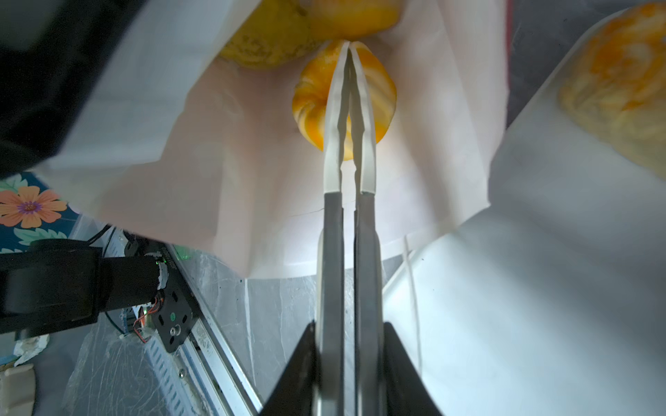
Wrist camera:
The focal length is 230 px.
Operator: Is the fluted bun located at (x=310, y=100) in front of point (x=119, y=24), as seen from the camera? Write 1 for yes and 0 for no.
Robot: 0
